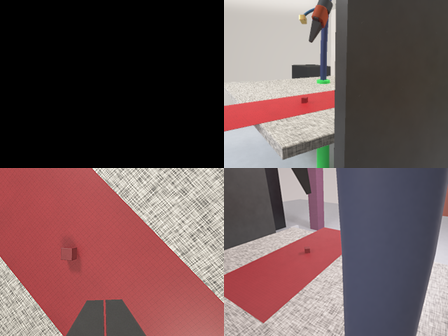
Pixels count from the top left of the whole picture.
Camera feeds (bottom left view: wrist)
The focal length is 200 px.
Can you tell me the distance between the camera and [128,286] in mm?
351

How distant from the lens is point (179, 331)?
338 mm

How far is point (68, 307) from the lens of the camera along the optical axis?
386mm

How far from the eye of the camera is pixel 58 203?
0.368m

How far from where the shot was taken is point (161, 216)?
0.325 m

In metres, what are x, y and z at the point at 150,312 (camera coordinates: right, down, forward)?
(0.066, 0.102, 0.346)

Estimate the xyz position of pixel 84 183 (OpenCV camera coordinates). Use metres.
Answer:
(-0.050, -0.124, 0.351)

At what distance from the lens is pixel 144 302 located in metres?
0.347

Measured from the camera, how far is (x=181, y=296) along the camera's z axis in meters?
0.330

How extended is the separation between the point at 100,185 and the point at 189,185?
14.7 cm

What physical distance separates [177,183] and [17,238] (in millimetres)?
320

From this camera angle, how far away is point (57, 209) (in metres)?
0.370
